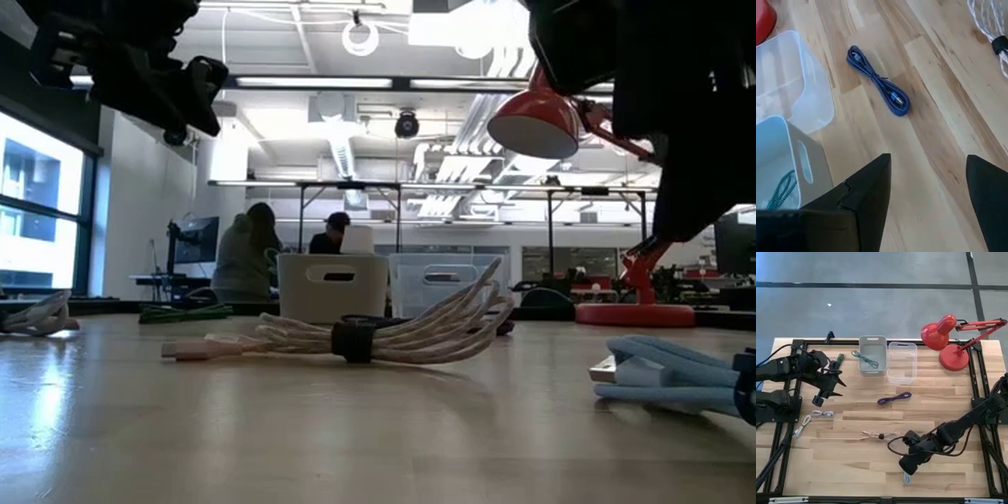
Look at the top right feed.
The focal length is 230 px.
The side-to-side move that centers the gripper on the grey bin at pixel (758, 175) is 10.0 inches left.
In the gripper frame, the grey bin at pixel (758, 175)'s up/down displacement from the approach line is 5.3 inches down.
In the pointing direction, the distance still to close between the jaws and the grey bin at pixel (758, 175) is 8.2 inches.
